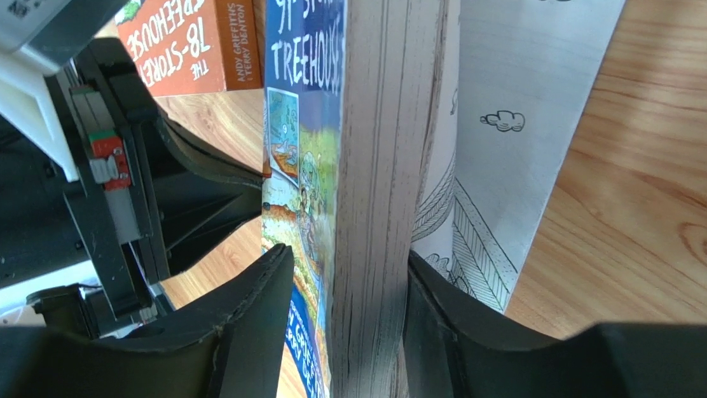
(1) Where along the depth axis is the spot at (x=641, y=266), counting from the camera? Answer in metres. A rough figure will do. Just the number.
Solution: 0.12
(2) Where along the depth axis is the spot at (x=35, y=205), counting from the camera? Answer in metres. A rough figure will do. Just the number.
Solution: 0.14
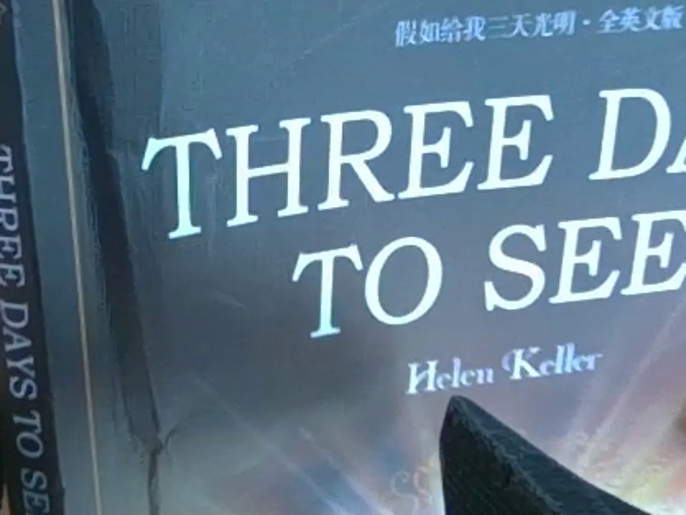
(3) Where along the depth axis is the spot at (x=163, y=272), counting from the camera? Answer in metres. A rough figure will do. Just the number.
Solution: 0.13
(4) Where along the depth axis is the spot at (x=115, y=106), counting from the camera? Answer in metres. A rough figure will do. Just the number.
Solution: 0.12
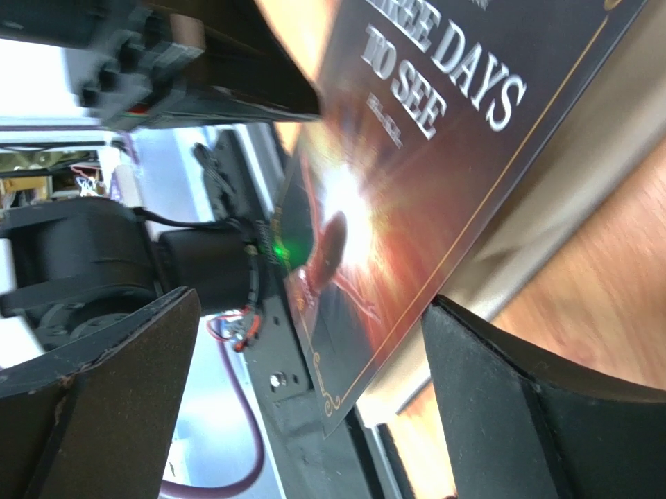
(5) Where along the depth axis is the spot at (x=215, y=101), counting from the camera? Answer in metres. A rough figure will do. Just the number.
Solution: 0.16
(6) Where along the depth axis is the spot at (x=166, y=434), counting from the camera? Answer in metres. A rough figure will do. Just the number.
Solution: 0.12
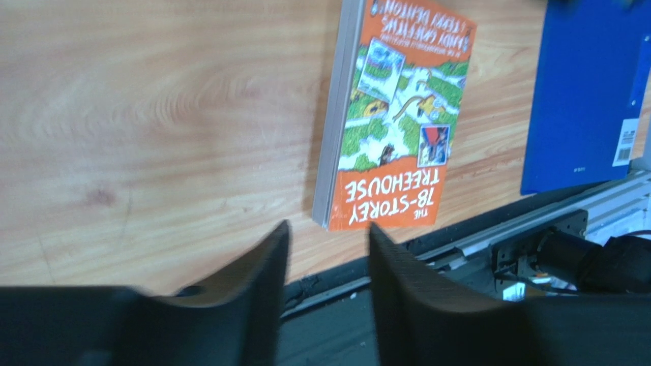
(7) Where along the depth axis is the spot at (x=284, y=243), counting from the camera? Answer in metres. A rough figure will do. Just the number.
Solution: 0.12
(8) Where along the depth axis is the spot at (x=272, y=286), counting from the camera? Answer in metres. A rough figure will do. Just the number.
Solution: 0.10
